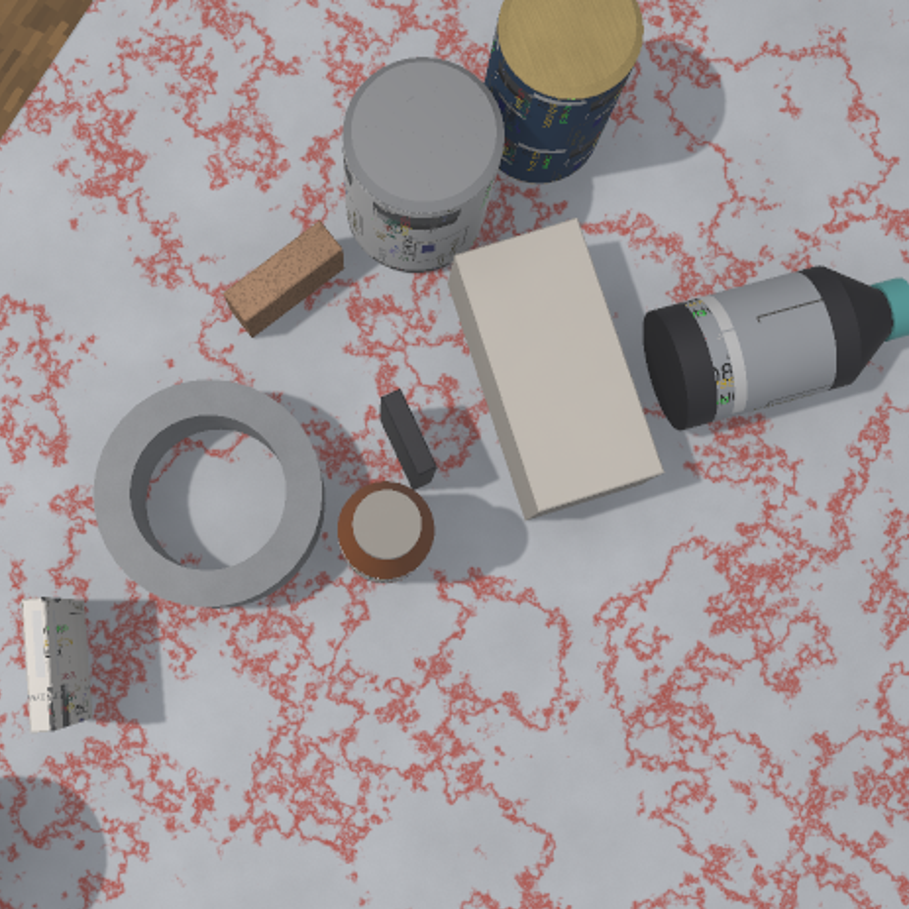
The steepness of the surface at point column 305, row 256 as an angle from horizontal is 0 degrees.
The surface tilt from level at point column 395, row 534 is 0 degrees.
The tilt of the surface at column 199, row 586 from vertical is 90 degrees.
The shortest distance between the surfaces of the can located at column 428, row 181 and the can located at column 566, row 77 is 0.01 m.
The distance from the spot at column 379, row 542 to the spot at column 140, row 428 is 0.15 m.
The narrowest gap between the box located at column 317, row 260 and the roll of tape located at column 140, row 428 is 0.03 m.
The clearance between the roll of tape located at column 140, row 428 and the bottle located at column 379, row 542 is 0.01 m.
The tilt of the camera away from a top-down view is 8 degrees.
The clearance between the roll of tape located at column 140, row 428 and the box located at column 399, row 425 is 0.04 m.
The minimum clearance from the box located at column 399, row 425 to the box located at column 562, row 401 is 0.04 m.
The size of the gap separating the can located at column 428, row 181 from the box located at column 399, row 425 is 0.07 m.
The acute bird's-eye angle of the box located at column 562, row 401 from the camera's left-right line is 72 degrees.
